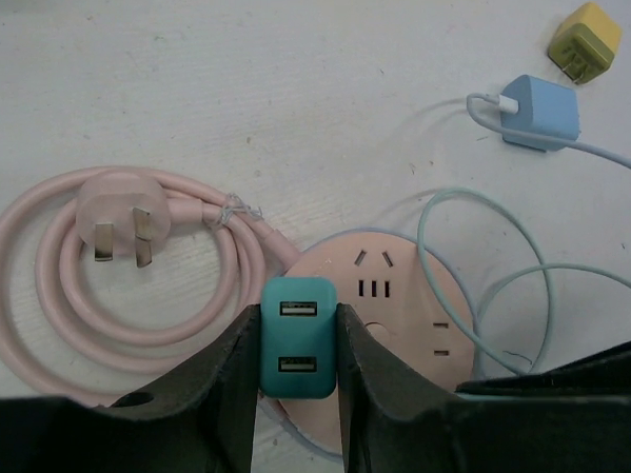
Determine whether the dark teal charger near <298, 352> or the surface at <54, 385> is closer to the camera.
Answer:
The dark teal charger near <298, 352>.
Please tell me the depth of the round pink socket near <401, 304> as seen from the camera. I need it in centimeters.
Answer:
19.1 cm.
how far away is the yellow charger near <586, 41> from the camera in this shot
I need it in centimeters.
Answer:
29.6 cm.
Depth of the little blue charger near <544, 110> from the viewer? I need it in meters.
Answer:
0.267 m.
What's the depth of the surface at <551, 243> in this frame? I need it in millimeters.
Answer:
278 mm.
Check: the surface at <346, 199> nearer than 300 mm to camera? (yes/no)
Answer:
Yes.
